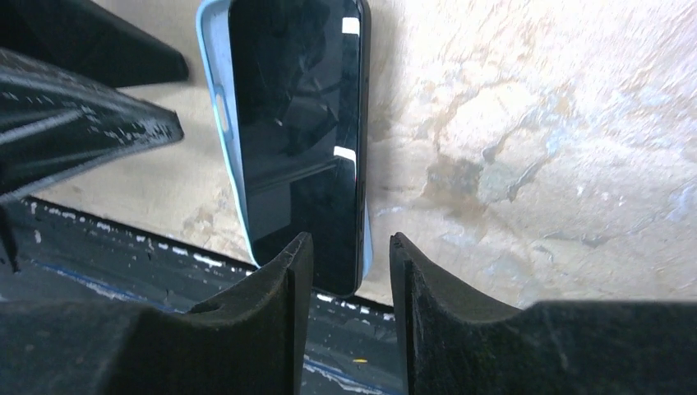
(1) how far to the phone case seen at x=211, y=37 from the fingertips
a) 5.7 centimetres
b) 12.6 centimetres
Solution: b) 12.6 centimetres
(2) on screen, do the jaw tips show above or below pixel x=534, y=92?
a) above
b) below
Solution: b) below
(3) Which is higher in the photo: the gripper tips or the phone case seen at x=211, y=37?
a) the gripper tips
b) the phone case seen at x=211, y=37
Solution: b) the phone case seen at x=211, y=37
